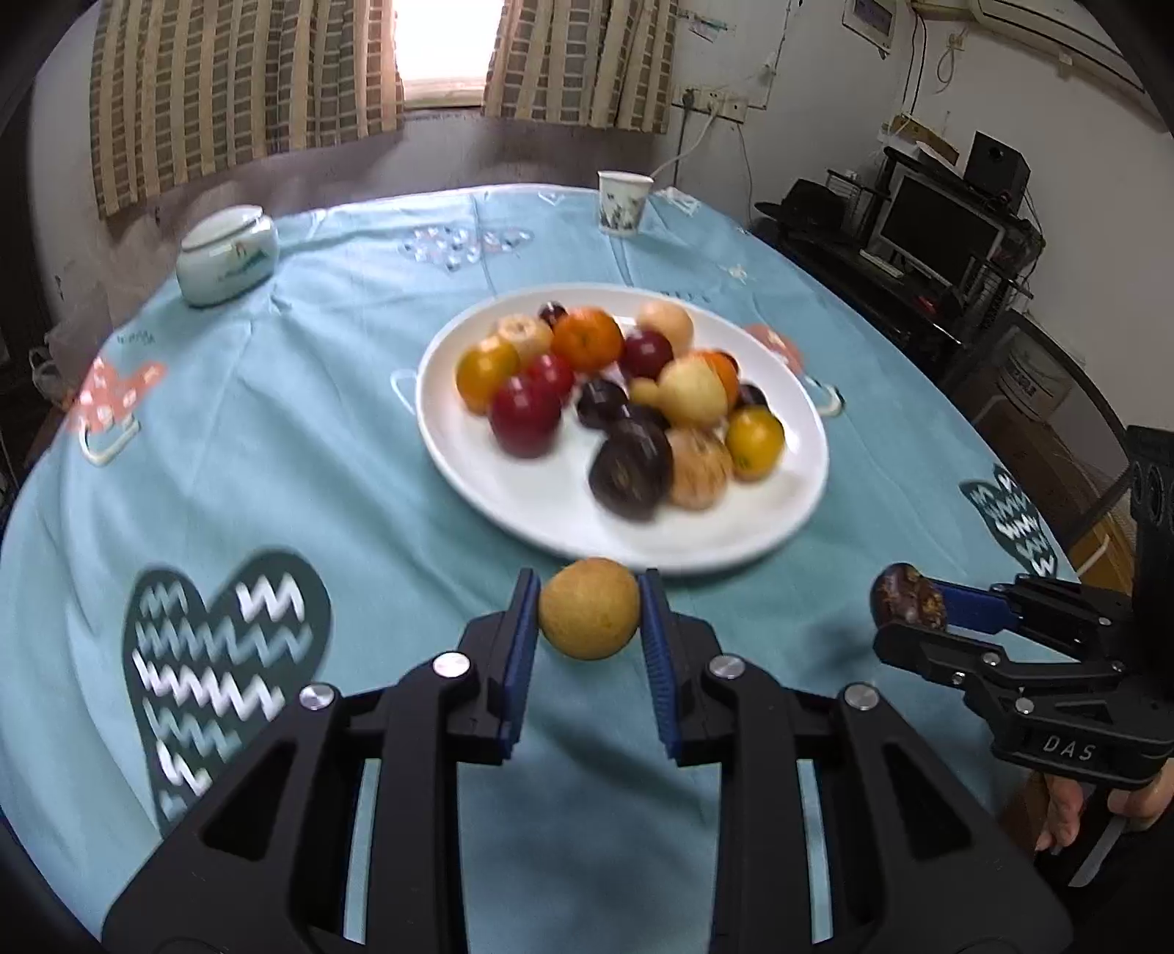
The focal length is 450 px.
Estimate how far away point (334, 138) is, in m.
0.68
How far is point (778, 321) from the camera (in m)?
0.42
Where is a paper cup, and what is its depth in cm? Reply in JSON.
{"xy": [621, 190], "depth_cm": 49.7}
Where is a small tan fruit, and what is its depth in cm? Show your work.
Pixel: (588, 610)
Edges: (589, 558), (589, 660)
Apparent size = 660 - 558 = 102 px
True size ≈ 2.7 cm
Distance = focal length * true size / apparent size = 450 * 2.7 / 102 = 11.9 cm
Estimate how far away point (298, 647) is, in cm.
16.4
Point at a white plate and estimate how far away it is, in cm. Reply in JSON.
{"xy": [544, 501], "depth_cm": 23.2}
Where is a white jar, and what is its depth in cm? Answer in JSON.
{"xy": [230, 253], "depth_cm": 32.4}
